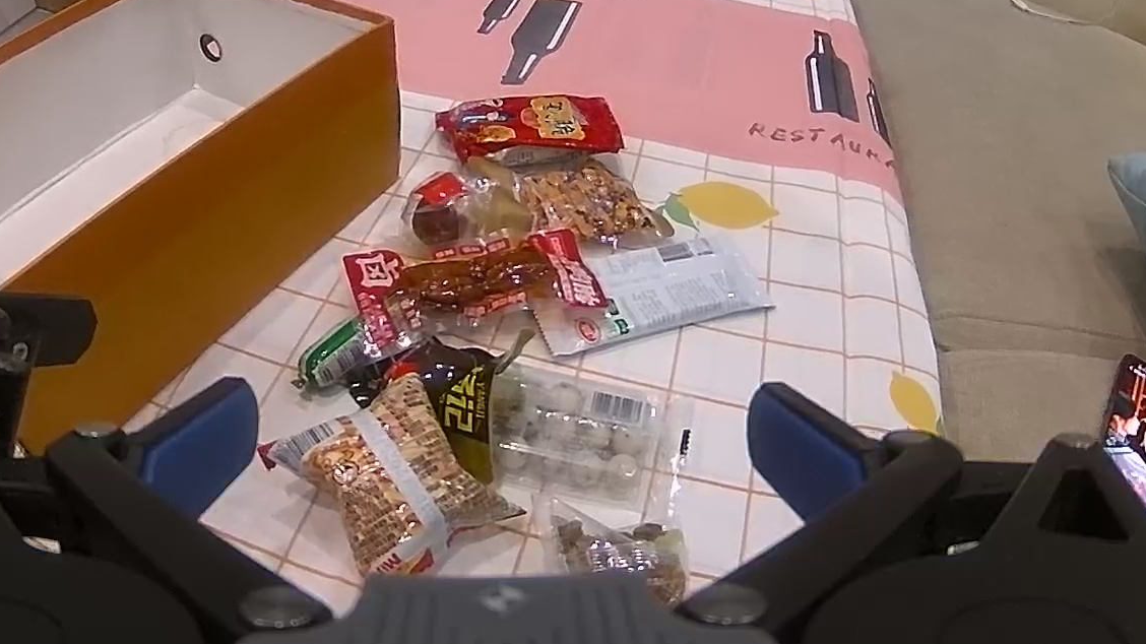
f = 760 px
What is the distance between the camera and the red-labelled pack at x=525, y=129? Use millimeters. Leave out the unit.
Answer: 495
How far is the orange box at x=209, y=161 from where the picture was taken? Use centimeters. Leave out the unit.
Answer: 33.3
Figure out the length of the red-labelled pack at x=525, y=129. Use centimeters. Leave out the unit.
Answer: 11.4
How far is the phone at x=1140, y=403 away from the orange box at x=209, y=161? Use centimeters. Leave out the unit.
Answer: 56.4
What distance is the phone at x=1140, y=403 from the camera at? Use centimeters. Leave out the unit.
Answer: 35.1
